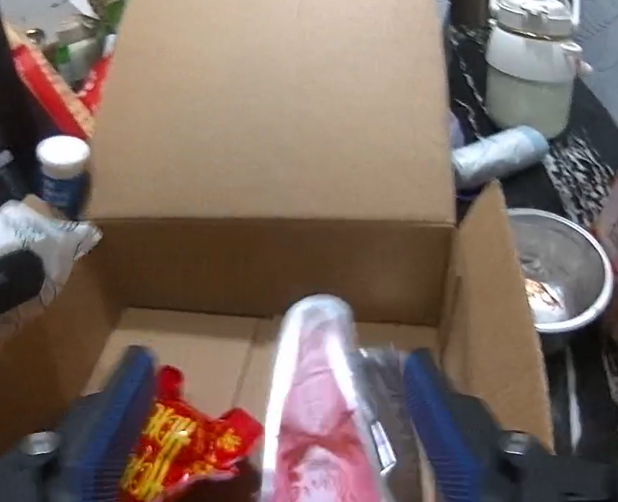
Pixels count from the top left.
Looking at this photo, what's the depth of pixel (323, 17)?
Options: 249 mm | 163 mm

249 mm

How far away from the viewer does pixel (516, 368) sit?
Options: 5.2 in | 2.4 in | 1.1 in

5.2 in

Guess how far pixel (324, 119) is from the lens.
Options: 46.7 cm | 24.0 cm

24.0 cm

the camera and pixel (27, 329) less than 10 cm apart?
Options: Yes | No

No

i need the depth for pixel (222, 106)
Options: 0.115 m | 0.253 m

0.253 m

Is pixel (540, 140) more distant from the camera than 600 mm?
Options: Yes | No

No

